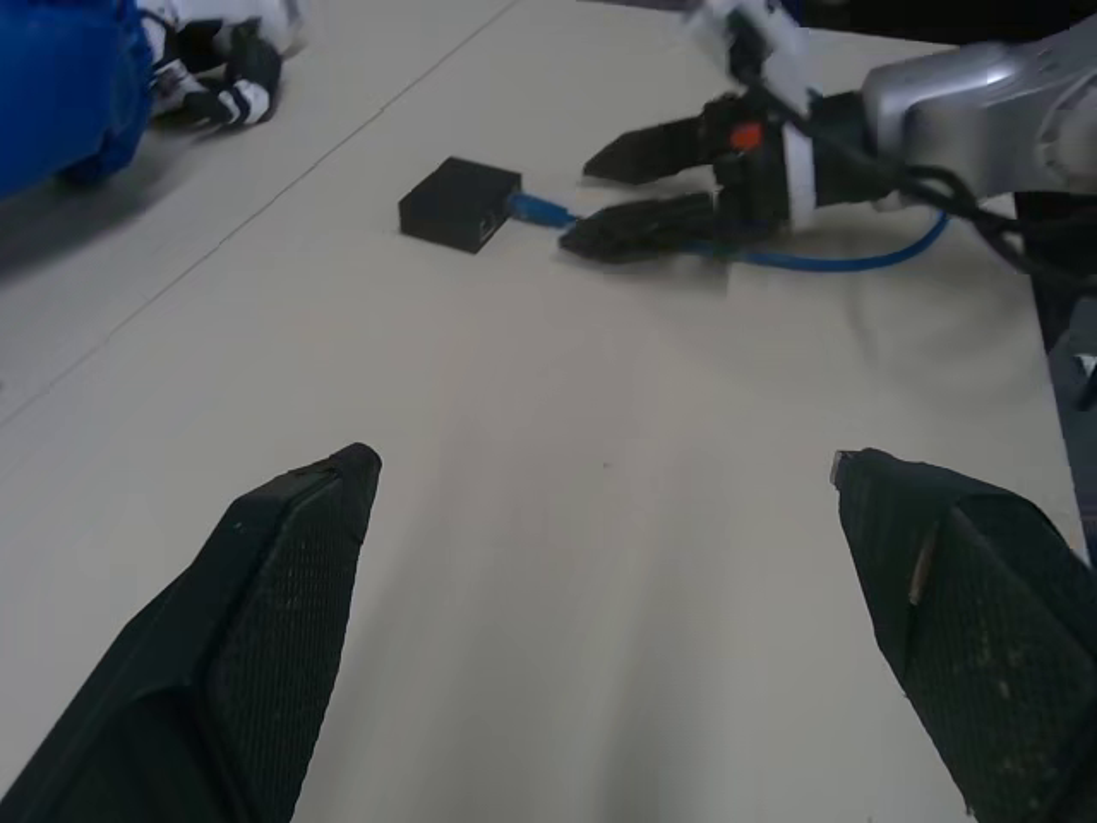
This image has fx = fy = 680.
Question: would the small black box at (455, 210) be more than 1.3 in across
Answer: Yep

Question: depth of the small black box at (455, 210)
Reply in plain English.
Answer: The small black box at (455, 210) is at a depth of 336 mm.

